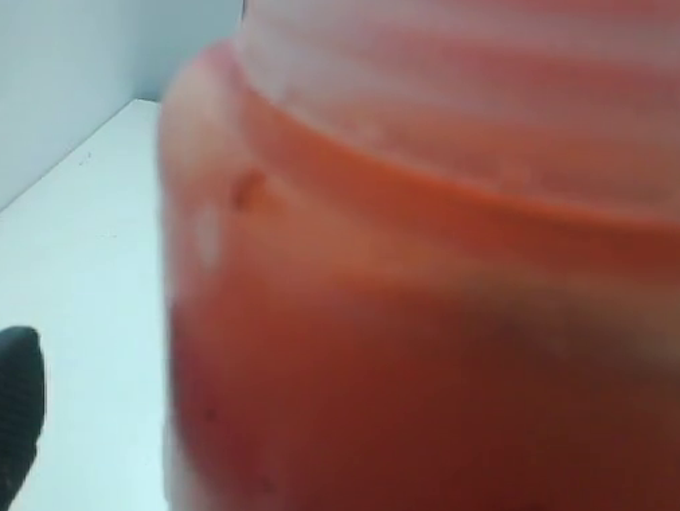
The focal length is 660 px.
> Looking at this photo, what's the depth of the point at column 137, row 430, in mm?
About 342 millimetres.
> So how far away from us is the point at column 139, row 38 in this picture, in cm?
About 63.6 centimetres.
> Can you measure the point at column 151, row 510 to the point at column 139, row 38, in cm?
About 47.9 centimetres.
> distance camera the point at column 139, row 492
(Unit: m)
About 0.313 metres.
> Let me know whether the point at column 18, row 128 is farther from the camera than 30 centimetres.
Yes.
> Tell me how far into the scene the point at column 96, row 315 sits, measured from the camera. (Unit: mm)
About 408 millimetres.
